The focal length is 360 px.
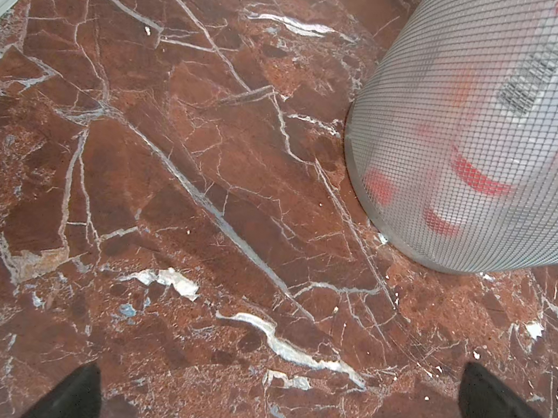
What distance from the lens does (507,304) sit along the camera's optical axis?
0.357m

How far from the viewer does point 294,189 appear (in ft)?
1.056

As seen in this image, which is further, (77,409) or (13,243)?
(13,243)

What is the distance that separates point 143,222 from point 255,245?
0.088 m

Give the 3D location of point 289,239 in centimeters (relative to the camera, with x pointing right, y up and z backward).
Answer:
(0.9, -2.3, -30.7)

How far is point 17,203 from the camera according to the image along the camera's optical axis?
252 mm

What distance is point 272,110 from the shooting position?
0.340 m

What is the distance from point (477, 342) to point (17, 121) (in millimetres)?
417

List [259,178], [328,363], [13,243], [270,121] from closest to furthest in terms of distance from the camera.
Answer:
1. [13,243]
2. [328,363]
3. [259,178]
4. [270,121]

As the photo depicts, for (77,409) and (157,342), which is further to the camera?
(157,342)

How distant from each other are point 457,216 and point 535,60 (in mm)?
113

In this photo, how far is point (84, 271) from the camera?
25.3 cm

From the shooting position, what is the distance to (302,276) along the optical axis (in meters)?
0.301

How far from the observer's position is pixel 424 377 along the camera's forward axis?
308 mm

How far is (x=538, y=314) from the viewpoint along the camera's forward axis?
1.196 feet

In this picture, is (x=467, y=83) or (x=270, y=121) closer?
(x=467, y=83)

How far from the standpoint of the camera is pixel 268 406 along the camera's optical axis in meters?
0.266

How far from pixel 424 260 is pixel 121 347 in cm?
25.2

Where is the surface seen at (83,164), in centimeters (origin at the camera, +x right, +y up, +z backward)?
(-14.8, 3.2, -27.3)

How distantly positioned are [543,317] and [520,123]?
0.861 ft

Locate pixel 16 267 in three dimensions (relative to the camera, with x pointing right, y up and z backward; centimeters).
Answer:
(-17.3, -3.6, -24.2)

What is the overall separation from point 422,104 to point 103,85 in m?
0.252

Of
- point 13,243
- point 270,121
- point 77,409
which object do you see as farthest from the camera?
point 270,121
